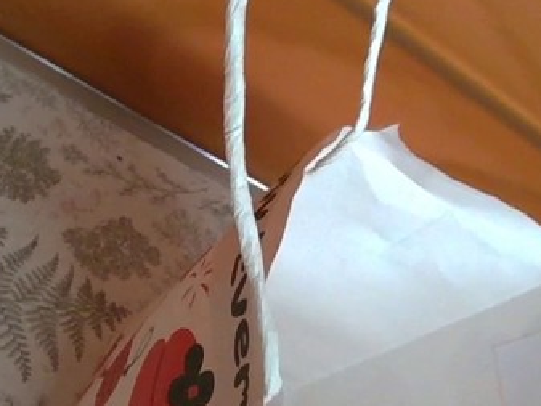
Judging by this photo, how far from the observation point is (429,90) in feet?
1.71

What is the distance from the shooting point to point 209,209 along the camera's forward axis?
0.53 meters

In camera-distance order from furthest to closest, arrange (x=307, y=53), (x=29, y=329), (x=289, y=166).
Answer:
(x=289, y=166)
(x=307, y=53)
(x=29, y=329)

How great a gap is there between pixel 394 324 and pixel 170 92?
31.2cm

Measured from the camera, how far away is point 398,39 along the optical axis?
0.49m

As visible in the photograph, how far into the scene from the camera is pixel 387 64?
0.51 m

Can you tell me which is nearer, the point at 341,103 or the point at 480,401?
the point at 480,401

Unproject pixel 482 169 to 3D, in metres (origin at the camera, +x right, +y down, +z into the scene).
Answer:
(0.190, -0.030, 0.575)

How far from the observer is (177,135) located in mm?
575

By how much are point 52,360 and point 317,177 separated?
224 mm

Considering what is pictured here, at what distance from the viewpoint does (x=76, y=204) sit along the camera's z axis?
45.6 centimetres

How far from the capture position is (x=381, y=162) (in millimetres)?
260

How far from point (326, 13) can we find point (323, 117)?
98 mm

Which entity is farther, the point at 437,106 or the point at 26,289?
the point at 437,106

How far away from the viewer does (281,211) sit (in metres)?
0.20

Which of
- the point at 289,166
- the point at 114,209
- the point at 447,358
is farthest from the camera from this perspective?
the point at 289,166

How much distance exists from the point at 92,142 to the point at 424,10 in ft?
0.89

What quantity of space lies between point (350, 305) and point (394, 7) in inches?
9.78

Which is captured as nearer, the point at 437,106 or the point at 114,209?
the point at 114,209

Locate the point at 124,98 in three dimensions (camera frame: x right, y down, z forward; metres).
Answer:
(-0.130, -0.092, 0.559)

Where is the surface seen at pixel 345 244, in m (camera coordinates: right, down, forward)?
(0.036, 0.020, 0.302)

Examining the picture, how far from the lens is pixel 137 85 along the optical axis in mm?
548

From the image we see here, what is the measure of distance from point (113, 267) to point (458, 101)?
306 millimetres
